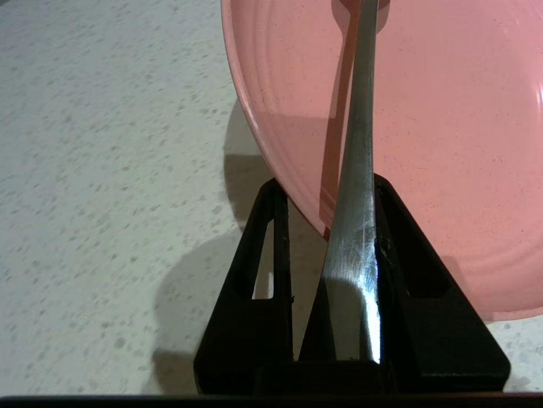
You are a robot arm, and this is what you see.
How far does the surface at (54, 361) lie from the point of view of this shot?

approximately 7.3 inches

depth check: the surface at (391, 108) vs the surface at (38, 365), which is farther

the surface at (38, 365)

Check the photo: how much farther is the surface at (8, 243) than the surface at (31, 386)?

approximately 1.2 inches

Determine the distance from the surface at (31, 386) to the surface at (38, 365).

approximately 0.4 inches

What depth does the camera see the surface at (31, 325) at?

approximately 7.6 inches

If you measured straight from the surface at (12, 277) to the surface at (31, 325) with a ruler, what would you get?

approximately 1.2 inches

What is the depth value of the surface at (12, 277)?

approximately 8.1 inches

